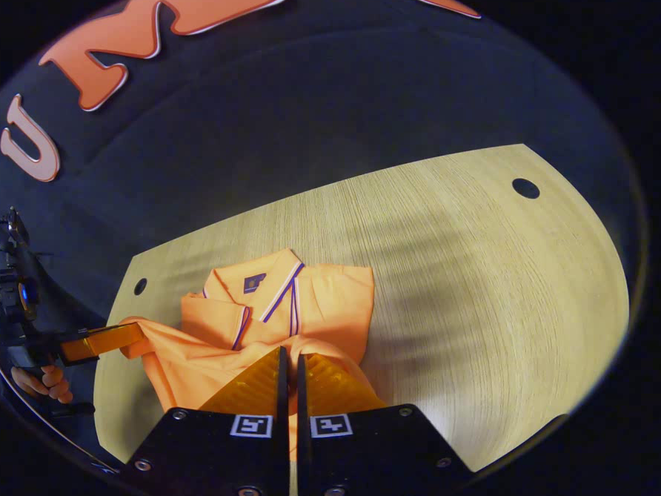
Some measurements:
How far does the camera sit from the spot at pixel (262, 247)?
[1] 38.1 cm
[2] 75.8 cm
[1]
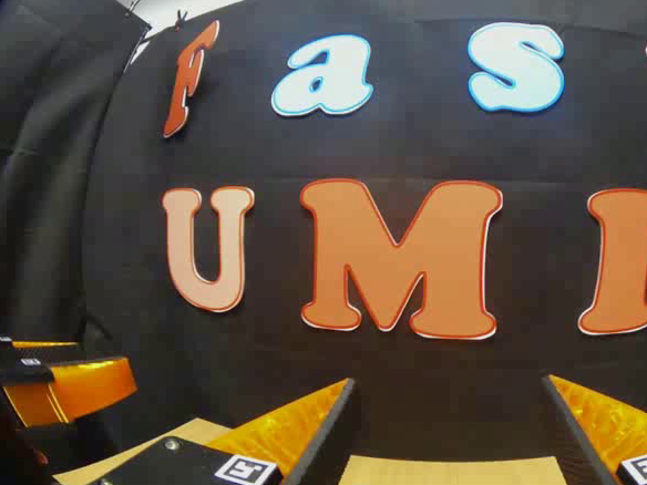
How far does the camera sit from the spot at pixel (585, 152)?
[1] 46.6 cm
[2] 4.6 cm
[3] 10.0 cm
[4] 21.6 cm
[1]
